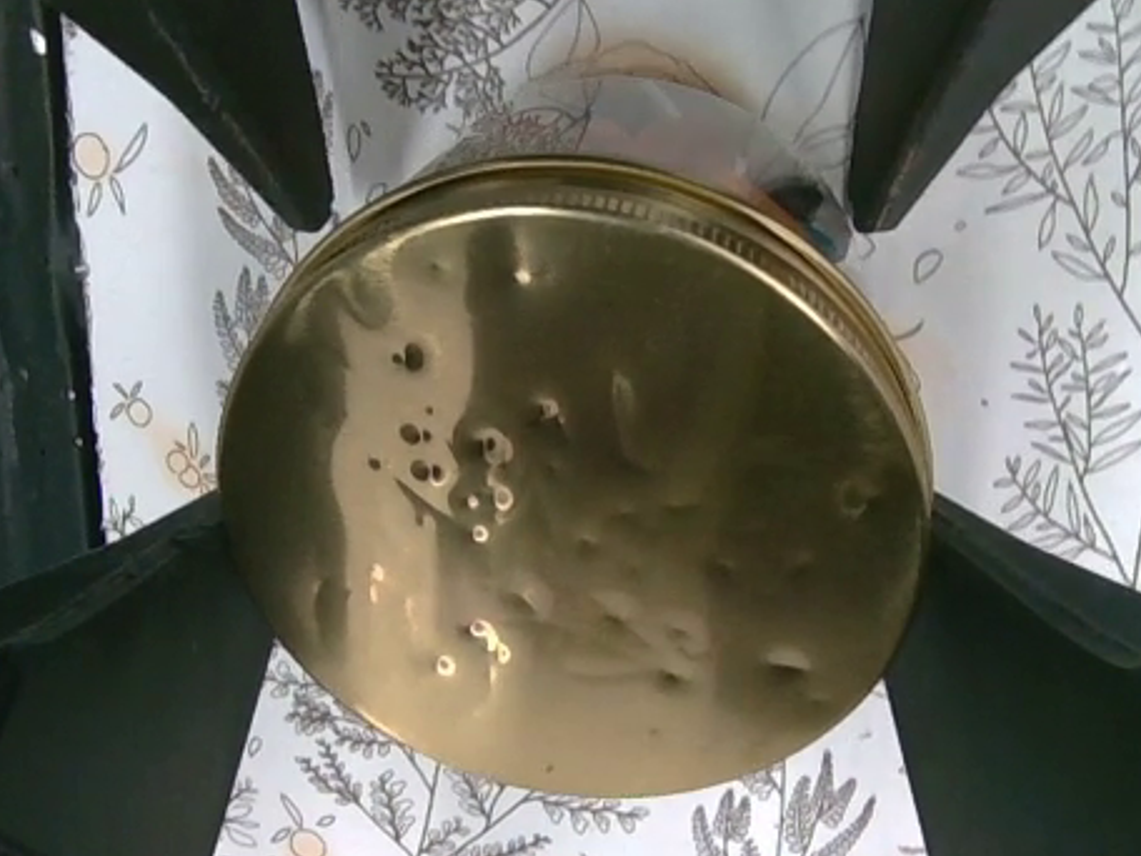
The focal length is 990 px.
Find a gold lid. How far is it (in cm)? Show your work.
Position in the image: (579, 489)
Edges: (245, 360), (913, 595)
Size in the image = sqrt((913 - 245)^2 + (595 - 360)^2) = 708 px
Physical size: about 7.7 cm
Distance = focal length * physical size / size in the image = 990 * 7.7 / 708 = 10.8 cm
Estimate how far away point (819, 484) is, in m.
0.103
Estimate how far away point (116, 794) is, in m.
0.092
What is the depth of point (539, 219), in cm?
9.5
